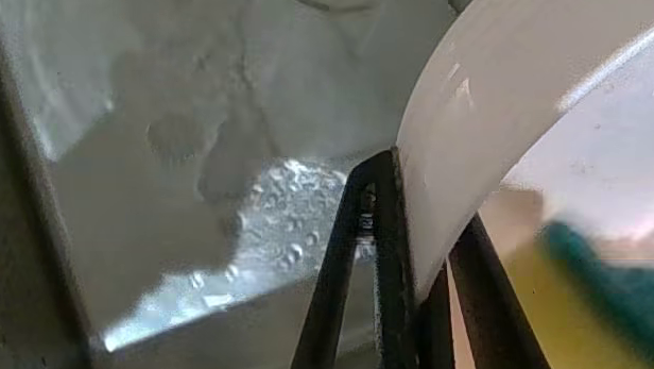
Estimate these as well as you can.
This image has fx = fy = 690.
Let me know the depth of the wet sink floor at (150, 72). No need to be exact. approx. 45 cm
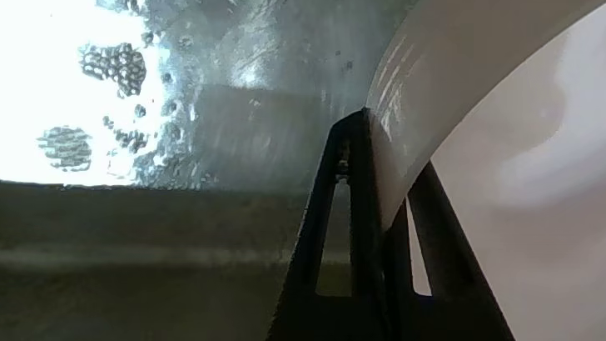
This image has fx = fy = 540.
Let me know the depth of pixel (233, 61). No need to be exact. approx. 31 cm
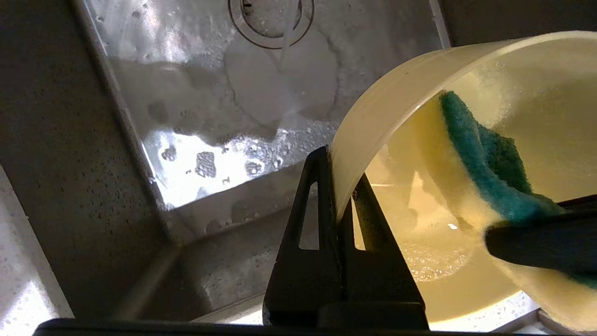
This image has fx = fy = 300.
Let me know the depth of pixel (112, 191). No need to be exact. approx. 32 cm
